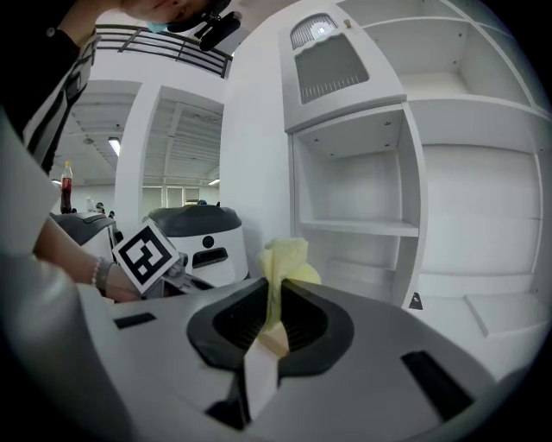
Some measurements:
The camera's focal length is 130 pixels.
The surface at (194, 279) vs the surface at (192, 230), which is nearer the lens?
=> The surface at (194, 279).
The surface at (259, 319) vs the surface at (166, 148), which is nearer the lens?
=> The surface at (259, 319).
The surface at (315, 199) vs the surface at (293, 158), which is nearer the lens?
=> The surface at (293, 158).
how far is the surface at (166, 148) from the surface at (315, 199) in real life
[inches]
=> Approx. 131.3 in.
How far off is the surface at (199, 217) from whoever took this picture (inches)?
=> Approx. 19.9 in.
